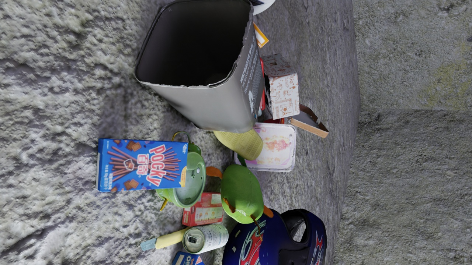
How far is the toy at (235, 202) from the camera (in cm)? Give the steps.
Edge pixels: (227, 166), (262, 239)
Physical size: about 20.5 cm
Size in the image = sqrt((262 - 227)^2 + (239 - 166)^2) = 81 px
Focal length: about 340 px
Distance from the camera = focal length * physical size / size in the image = 340 * 20.5 / 81 = 86.0 cm
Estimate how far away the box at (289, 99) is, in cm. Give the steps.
Edge pixels: (276, 53), (323, 138)
Physical size: about 27.9 cm
Size in the image = sqrt((323 - 276)^2 + (138 - 53)^2) = 97 px
Distance from the camera = focal length * physical size / size in the image = 340 * 27.9 / 97 = 97.8 cm
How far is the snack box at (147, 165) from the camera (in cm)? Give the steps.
Edge pixels: (97, 165), (185, 168)
Physical size: about 15.2 cm
Size in the image = sqrt((185 - 97)^2 + (168 - 165)^2) = 88 px
Distance from the camera = focal length * physical size / size in the image = 340 * 15.2 / 88 = 58.7 cm
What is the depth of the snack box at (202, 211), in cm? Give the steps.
Edge pixels: (183, 209), (223, 209)
Physical size: about 9.8 cm
Size in the image = 223 - 183 = 40 px
Distance from the camera = focal length * physical size / size in the image = 340 * 9.8 / 40 = 83.3 cm
